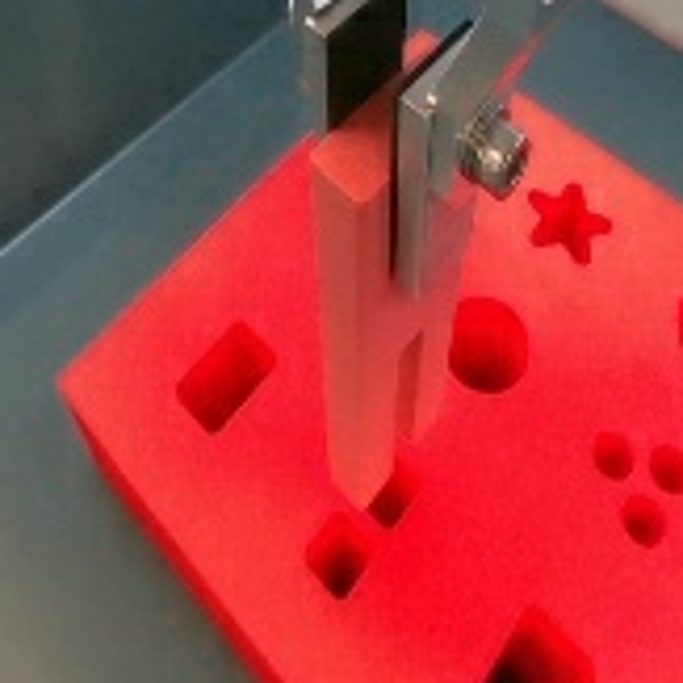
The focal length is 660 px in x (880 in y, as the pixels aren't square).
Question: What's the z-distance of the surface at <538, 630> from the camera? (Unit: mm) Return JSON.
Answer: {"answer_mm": 216}

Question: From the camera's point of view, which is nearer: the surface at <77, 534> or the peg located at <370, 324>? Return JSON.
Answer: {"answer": "peg located at <370, 324>"}

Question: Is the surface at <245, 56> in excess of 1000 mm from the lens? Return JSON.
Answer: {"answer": false}

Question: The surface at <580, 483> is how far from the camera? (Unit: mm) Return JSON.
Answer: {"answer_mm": 228}

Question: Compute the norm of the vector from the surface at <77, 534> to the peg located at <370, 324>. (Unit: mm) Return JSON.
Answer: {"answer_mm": 181}

